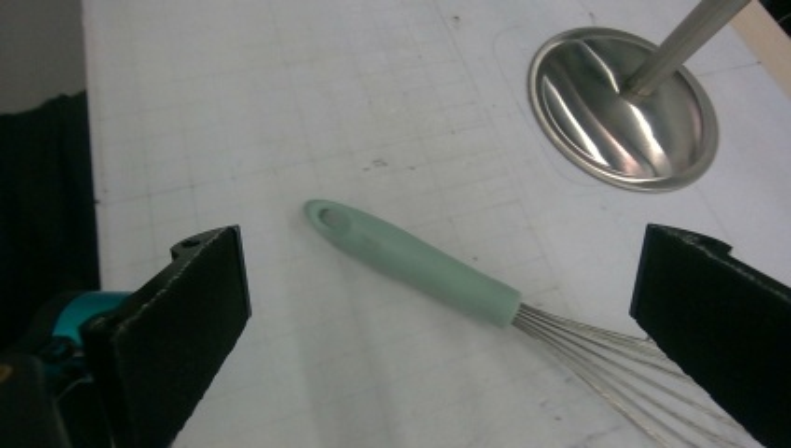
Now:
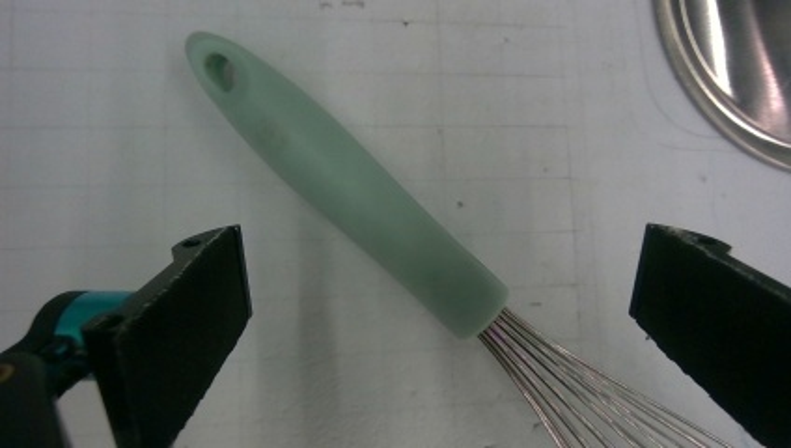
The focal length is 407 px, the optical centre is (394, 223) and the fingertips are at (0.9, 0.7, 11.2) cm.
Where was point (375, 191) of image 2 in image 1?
[431, 259]
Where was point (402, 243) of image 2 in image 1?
[453, 283]
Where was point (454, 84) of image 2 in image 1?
[449, 193]
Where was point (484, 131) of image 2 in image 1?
[474, 214]
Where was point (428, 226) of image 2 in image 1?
[464, 271]
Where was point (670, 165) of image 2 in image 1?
[582, 205]
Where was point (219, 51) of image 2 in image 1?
[325, 207]
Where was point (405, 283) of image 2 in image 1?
[460, 309]
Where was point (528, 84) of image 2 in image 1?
[490, 183]
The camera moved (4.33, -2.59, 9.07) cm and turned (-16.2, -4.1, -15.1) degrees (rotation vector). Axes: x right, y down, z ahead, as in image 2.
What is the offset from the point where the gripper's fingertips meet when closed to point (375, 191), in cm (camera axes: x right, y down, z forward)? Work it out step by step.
In image 1: (431, 259)
Lens distortion: small
Without the rotation = (431, 259) rotated by (16.2, 4.1, 15.1) degrees = (466, 157)
Parallax in x = 466 - 375 = 91 px
Pixels from centre = 466 - 394 = 72 px
Depth = (focal length · move right - pixels from centre · move ahead) / parallax = (407 · 4.33 - 72 · 9.07) / 91 = (1762.31 - 653.04) / 91 = 1109.27 / 91 = 12.2 cm
Right of the camera = (x - centre x) · depth / focal length = (375 - 394) · 12.2 / 407 = -0.6 cm
Down from the camera = (y - centre y) · depth / focal length = (191 - 223) · 12.2 / 407 = -1.0 cm
From the fingertips = (right, down, depth) - fingertips = (-0.6, -1.0, 12.2) - (0.9, 0.7, 11.2) = (-1.5, -1.7, 1.0) cm
Between the fingers? maybe
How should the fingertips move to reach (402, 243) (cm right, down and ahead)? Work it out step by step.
In image 1: (453, 283)
Lens distortion: small
Without the rotation = (453, 283) rotated by (16.2, 4.1, 15.1) degrees = (480, 186)
Parallax in x = 480 - 402 = 78 px
Pixels from centre = 480 - 394 = 86 px
Depth = (focal length · move right - pixels from centre · move ahead) / parallax = (407 · 4.33 - 86 · 9.07) / 78 = (1762.31 - 780.02) / 78 = 982.29 / 78 = 12.6 cm
Right of the camera = (x - centre x) · depth / focal length = (402 - 394) · 12.6 / 407 = 0.2 cm
Down from the camera = (y - centre y) · depth / focal length = (243 - 223) · 12.6 / 407 = 0.6 cm
From the fingertips = (right, down, depth) - fingertips = (0.2, 0.6, 12.6) - (0.9, 0.7, 11.2) = (-0.7, -0.1, 1.4) cm
Between the fingers? maybe
